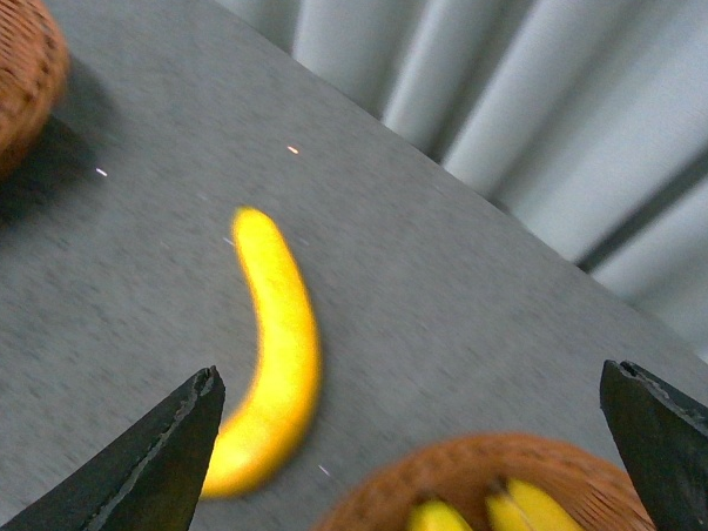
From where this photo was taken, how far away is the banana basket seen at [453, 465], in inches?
~8.8 inches
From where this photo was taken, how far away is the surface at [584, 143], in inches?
~15.1 inches
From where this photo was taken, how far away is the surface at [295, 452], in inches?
~10.6 inches
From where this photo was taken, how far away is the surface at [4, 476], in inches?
~9.1 inches
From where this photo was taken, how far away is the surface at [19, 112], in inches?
~10.9 inches
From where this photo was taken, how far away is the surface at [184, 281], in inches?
~12.4 inches
